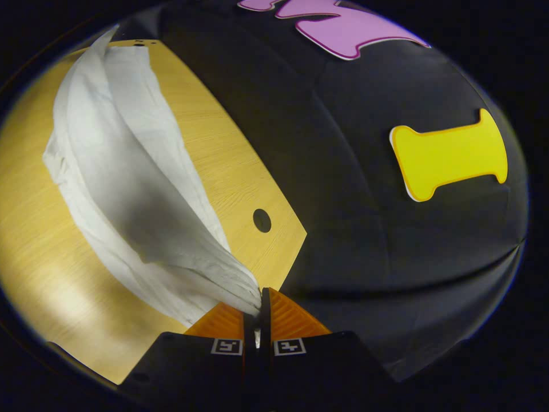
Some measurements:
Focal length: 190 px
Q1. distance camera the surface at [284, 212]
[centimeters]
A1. 48 cm

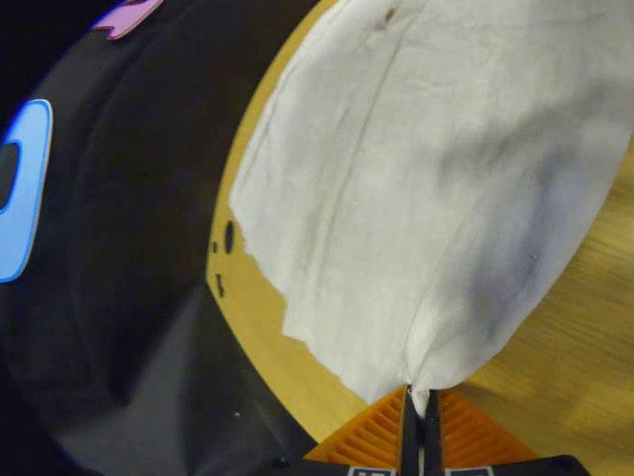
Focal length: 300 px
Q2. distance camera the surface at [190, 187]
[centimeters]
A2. 50 cm

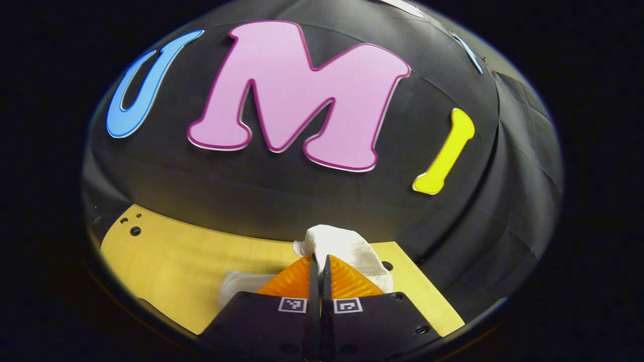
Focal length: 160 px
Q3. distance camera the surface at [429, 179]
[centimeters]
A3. 38 cm

